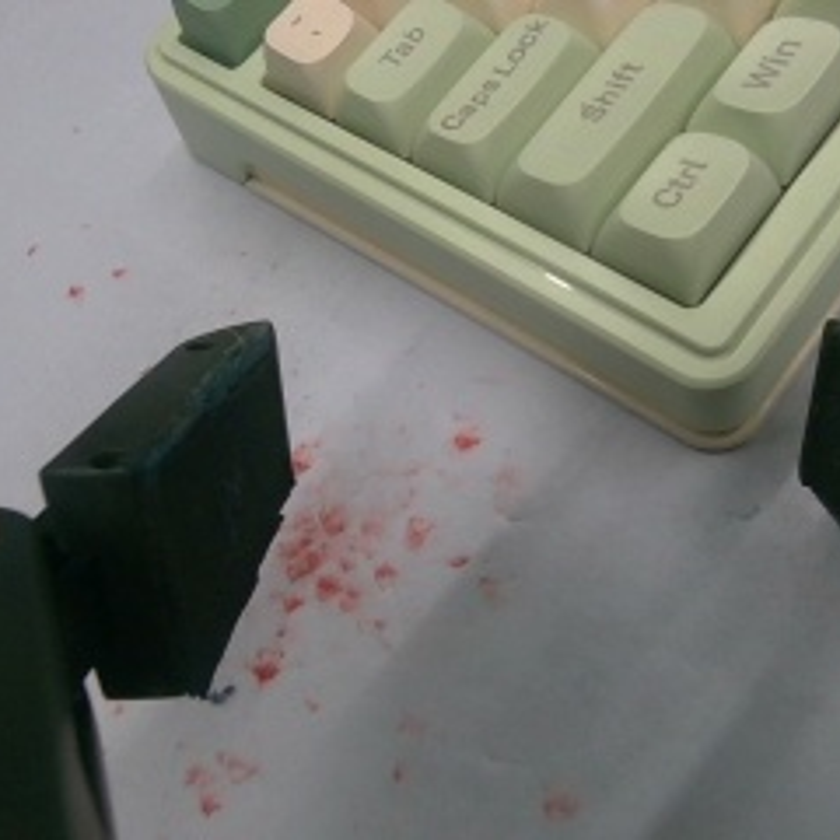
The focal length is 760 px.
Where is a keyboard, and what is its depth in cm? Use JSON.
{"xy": [635, 169], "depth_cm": 11.1}
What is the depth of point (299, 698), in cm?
12.1
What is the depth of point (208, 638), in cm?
8.0
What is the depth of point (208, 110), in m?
0.147
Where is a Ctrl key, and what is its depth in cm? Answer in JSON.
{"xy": [701, 201], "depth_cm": 10.2}
